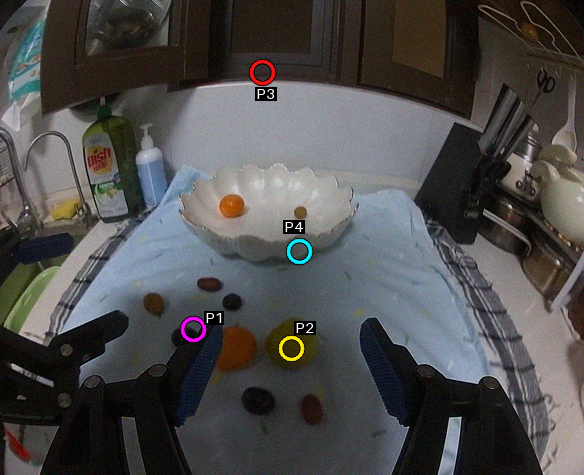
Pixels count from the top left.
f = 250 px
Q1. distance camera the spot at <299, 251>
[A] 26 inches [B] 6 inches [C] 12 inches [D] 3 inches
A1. C

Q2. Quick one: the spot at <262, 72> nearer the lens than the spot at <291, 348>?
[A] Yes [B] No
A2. B

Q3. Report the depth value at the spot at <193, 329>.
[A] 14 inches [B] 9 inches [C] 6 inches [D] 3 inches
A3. B

